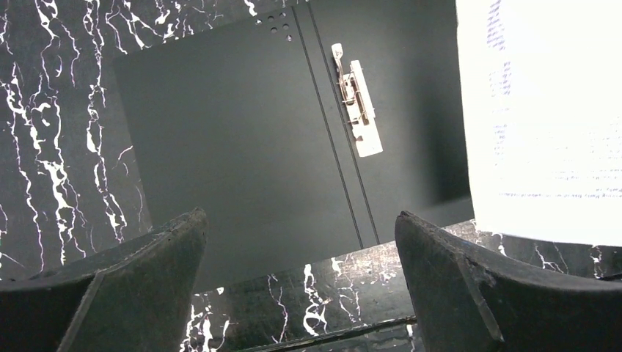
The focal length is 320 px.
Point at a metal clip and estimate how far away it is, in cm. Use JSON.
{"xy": [355, 93], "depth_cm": 36.9}
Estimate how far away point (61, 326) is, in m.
0.061
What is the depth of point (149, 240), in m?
0.104
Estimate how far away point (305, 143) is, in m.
0.375
